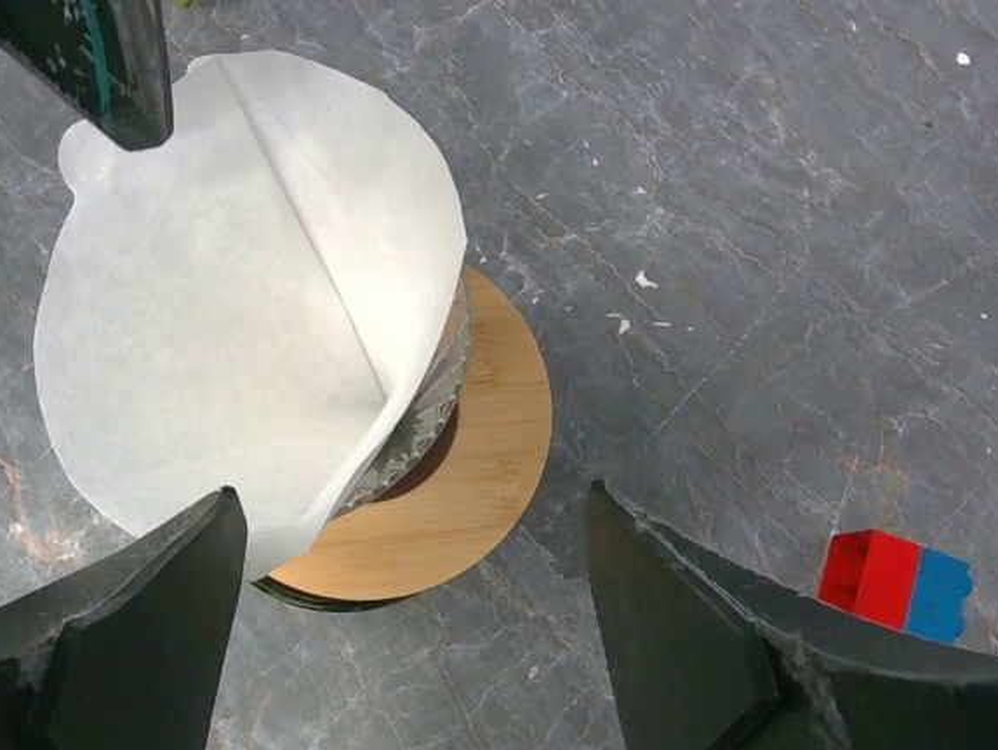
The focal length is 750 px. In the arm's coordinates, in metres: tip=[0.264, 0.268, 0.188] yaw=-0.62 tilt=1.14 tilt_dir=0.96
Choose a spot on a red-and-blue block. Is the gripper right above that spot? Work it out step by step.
Red-and-blue block: at (898, 582)
Spot straight below the gripper: (420, 542)
Gap right in the picture ≈ 0.183 m
Gap up in the picture ≈ -0.010 m
Picture right, in the arm's axes = (cos(yaw), sin(yaw)) = (cos(-0.62), sin(-0.62)) = (0.814, -0.581)
Picture up, in the arm's axes = (-sin(yaw), cos(yaw)) = (0.581, 0.814)
Move = gap right · picture right + gap up · picture up = 0.183 · (0.814, -0.581) + (-0.010) · (0.581, 0.814) = (0.143, -0.114) m
Target = tip + move = (0.264, 0.268) + (0.143, -0.114) = (0.407, 0.154) m
Length of the move = √(0.143² + (-0.114)²) = 0.183 m
Lined up (within 0.02 m)? 0.183 ≥ 0.02, so no
